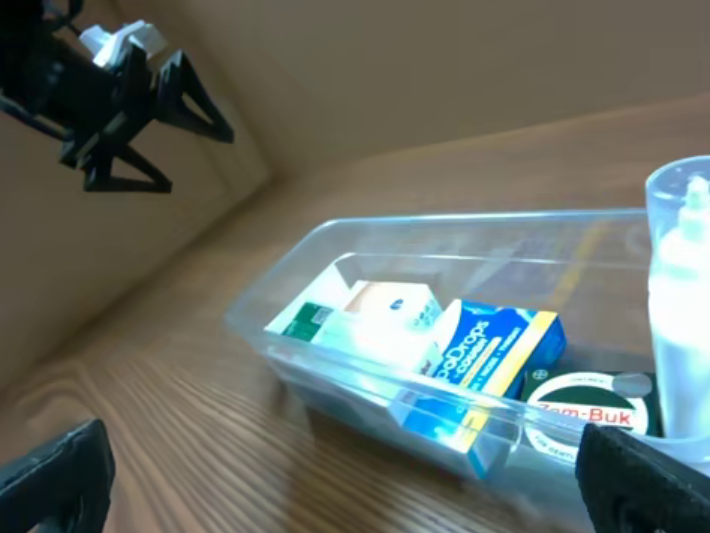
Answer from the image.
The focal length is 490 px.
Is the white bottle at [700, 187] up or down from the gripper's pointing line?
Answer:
up
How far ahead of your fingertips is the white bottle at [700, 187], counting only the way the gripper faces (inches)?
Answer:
3.4
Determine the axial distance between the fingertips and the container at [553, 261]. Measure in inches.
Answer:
7.6
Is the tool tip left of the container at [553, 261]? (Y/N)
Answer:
Y
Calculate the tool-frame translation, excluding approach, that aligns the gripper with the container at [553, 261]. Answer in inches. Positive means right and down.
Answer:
(4.5, 1.8)
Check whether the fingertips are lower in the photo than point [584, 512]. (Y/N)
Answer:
N
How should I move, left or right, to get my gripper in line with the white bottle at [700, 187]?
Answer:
right
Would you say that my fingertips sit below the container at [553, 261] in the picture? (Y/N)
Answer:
Y
